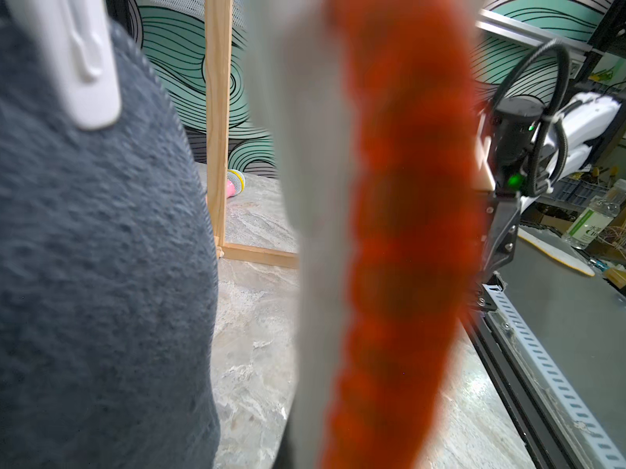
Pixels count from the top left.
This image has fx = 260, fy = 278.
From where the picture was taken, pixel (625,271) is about 0.723 metres away.
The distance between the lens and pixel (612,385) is 0.390 metres.
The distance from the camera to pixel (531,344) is 0.419 metres.
